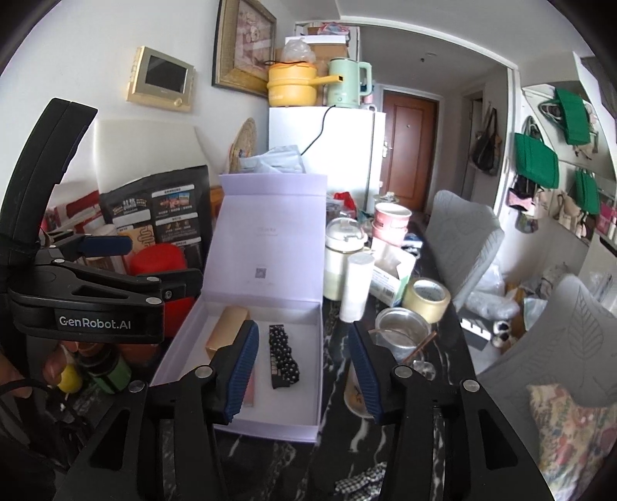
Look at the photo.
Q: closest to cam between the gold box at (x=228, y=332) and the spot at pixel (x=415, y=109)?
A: Pretty sure it's the gold box at (x=228, y=332).
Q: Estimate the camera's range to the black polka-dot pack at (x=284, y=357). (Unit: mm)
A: I'd say 317 mm.
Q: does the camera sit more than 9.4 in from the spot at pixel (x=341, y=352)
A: Yes
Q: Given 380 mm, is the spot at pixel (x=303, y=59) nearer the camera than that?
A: No
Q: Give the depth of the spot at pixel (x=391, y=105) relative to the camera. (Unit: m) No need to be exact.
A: Roughly 2.89 m from the viewpoint.
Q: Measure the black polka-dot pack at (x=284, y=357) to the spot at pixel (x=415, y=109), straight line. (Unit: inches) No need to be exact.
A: Looks like 156 in.
